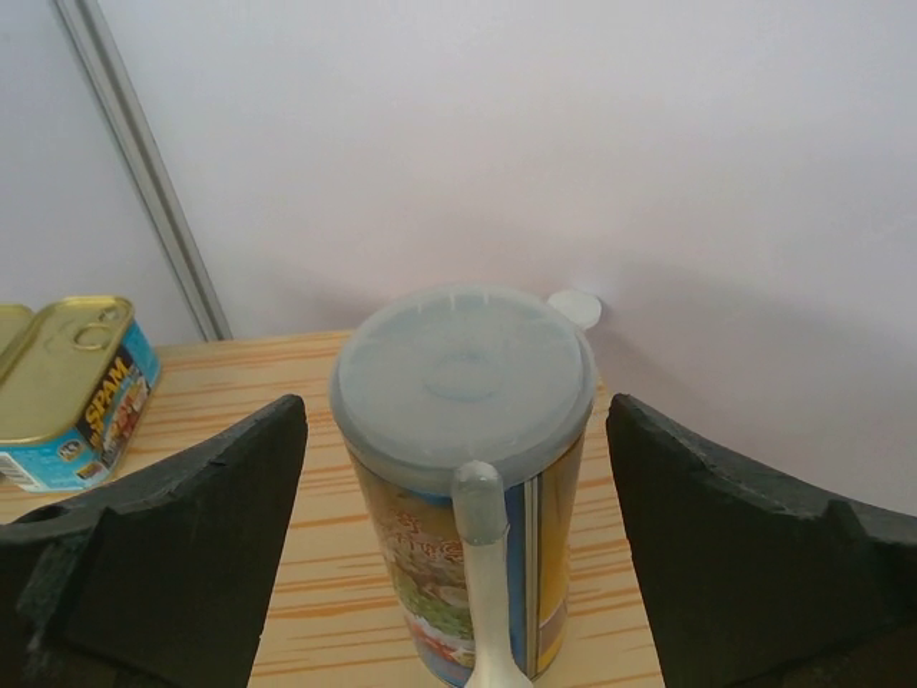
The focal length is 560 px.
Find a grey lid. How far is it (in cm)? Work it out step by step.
Location: (463, 373)
Endpoints: (331, 406), (594, 371)
Apparent size = √((594 − 331)² + (406 − 371)²) = 265 px
True size ≈ 6.2 cm
Distance = focal length × true size / apparent size = 560 × 6.2 / 265 = 13.1 cm
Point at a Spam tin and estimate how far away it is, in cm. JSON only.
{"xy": [80, 371], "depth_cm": 28.1}
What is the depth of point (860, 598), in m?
0.055
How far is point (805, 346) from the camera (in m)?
0.314
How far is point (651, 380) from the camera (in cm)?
39.3
